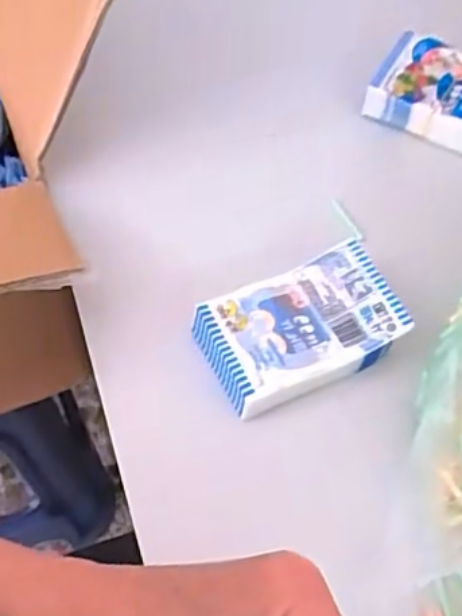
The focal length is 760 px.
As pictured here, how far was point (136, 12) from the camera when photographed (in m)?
1.18

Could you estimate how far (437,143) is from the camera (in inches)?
21.55

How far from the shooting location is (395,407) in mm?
412

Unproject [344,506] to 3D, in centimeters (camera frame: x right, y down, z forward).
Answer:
(5.8, 10.1, 38.1)

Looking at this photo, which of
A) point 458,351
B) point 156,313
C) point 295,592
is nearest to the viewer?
point 295,592

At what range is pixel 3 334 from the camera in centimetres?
56.3

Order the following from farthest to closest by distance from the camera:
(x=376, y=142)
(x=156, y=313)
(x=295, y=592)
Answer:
(x=376, y=142), (x=156, y=313), (x=295, y=592)

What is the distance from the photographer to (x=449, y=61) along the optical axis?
56.3cm

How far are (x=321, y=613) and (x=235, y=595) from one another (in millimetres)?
28

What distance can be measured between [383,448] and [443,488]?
42 mm

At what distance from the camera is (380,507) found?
0.37 metres

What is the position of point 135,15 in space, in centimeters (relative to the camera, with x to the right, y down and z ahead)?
(-14.3, -42.7, 118.6)

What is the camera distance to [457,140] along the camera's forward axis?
540mm

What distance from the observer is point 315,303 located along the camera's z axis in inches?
17.55

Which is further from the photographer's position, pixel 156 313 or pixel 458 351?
pixel 156 313

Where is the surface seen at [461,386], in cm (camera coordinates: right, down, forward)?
(11.7, 4.1, 39.2)

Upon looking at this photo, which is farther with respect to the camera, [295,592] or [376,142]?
[376,142]

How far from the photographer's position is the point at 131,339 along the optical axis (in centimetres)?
45.2

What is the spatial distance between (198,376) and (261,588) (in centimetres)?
21.8

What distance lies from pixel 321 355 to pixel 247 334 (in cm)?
4.3

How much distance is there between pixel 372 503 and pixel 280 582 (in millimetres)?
151

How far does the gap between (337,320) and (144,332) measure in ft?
0.37
